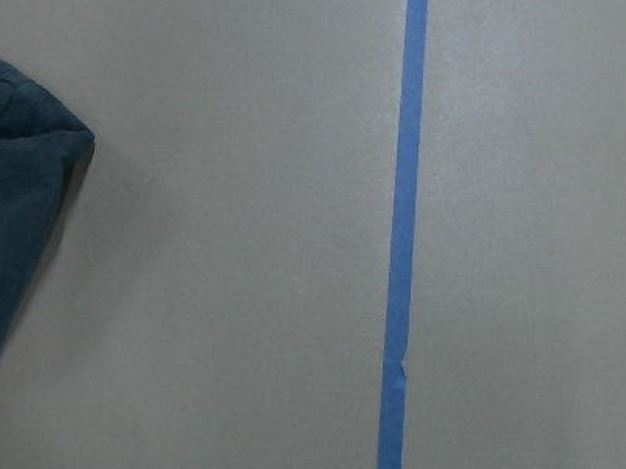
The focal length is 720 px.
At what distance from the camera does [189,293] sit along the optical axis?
31.6 cm

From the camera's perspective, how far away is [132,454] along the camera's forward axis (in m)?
0.296

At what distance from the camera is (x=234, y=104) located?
34.2 centimetres

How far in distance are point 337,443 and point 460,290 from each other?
8.5 centimetres

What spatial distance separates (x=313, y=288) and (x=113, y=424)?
0.337 feet

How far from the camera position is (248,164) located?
0.333 metres

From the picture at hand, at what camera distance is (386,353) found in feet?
1.004

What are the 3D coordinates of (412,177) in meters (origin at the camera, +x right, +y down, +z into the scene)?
(0.046, -0.026, 0.329)

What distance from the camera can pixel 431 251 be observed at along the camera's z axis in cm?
31.9

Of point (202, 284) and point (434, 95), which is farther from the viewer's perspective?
point (434, 95)

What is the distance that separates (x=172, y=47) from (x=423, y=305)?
17.5 centimetres

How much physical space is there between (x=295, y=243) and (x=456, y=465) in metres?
0.116

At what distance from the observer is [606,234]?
320 mm

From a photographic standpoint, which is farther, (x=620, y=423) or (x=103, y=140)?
(x=103, y=140)

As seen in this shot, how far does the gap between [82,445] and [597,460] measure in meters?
0.212

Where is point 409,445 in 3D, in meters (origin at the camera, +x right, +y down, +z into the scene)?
(0.040, 0.087, 0.295)

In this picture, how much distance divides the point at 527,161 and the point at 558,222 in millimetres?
31

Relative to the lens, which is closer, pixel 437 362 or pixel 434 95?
pixel 437 362

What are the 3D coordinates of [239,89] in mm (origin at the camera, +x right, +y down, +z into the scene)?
(-35, -70, 345)

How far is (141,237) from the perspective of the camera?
0.325m

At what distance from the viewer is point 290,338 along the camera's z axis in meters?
0.309
